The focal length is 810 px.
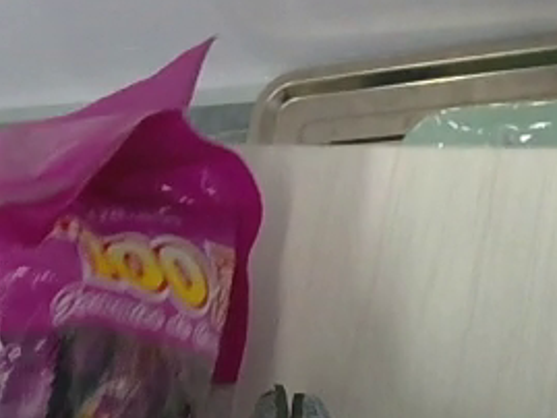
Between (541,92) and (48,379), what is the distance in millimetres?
520

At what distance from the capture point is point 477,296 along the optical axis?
0.17 m

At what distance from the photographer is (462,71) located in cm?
62.4

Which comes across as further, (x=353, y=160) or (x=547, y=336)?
(x=353, y=160)

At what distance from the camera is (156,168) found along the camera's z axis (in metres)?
0.17

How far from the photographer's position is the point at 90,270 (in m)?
0.14

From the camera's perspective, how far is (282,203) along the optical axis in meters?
0.21

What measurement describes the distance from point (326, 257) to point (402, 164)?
2.9 centimetres

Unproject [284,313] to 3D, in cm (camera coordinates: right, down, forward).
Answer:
(0.2, 2.5, 19.4)

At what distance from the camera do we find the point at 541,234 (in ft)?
0.57

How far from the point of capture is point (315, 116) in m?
0.67

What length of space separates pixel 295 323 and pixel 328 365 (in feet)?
0.05

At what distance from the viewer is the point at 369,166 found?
0.661 ft

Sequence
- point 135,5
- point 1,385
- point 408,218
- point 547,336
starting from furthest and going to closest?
point 135,5 → point 408,218 → point 547,336 → point 1,385

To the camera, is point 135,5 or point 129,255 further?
point 135,5

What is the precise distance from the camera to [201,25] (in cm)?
67.1

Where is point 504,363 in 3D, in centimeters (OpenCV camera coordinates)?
(4.7, 3.2, 16.6)

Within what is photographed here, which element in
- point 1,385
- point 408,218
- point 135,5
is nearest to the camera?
point 1,385

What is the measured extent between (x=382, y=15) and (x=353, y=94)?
0.07 m

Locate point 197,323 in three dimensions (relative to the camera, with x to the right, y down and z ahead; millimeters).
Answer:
(-15, 22, 154)

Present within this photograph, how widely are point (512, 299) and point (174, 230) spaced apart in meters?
0.07

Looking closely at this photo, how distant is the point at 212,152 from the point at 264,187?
0.152 feet

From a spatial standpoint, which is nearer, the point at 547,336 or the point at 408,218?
the point at 547,336
